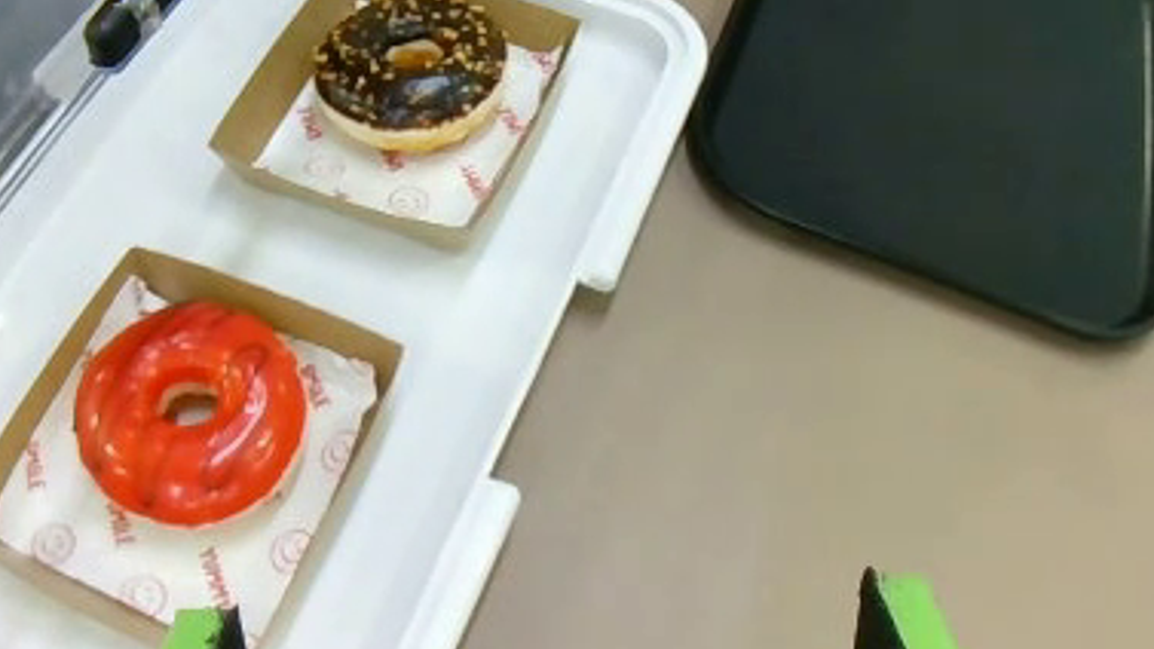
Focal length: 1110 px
> Wider than 20 centimetres? I mean the red-glazed donut.
A. Yes
B. No
B
